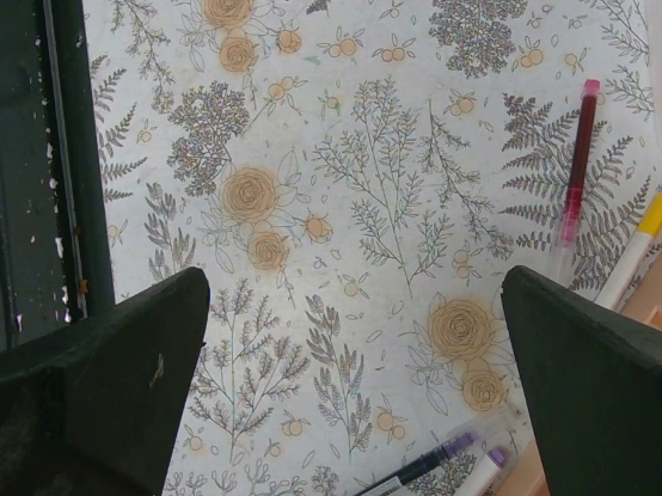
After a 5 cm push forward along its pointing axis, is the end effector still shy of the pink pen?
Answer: yes
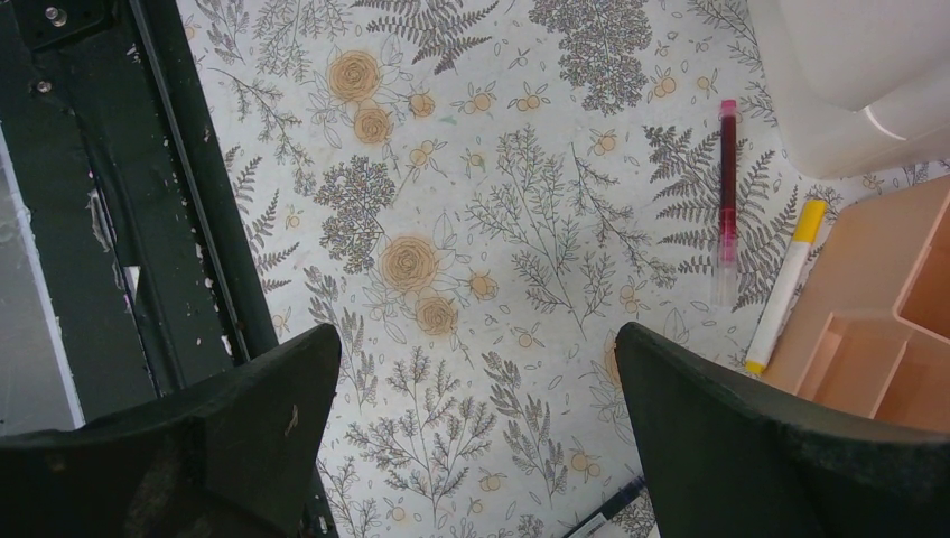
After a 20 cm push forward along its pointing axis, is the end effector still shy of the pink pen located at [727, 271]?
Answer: no
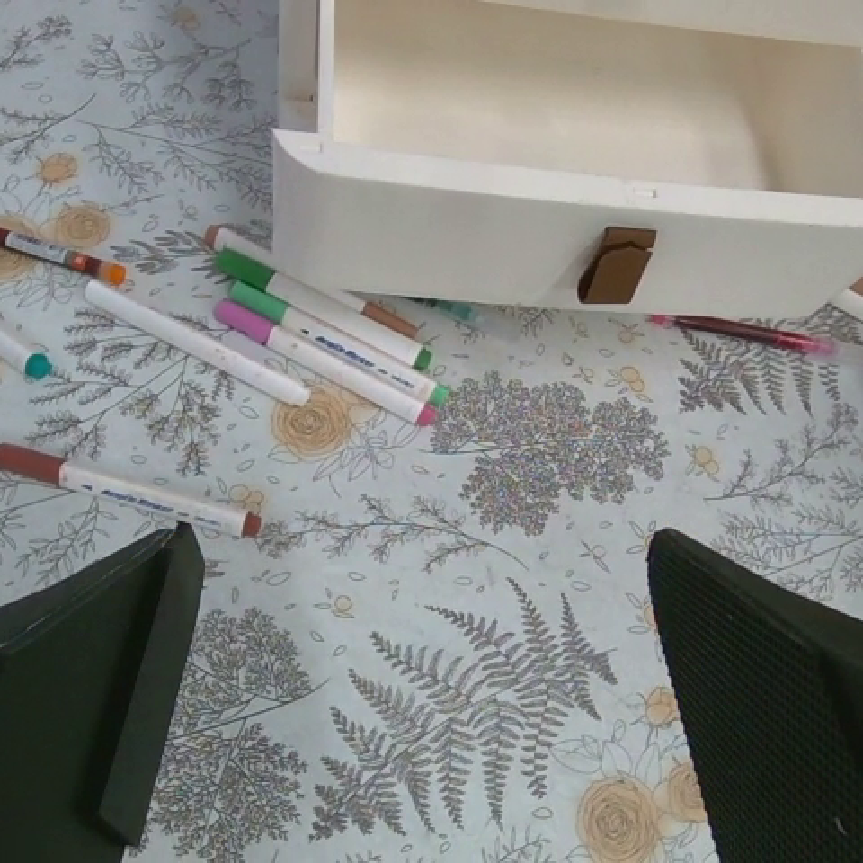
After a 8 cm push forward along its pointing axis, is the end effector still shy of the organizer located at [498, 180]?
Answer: yes
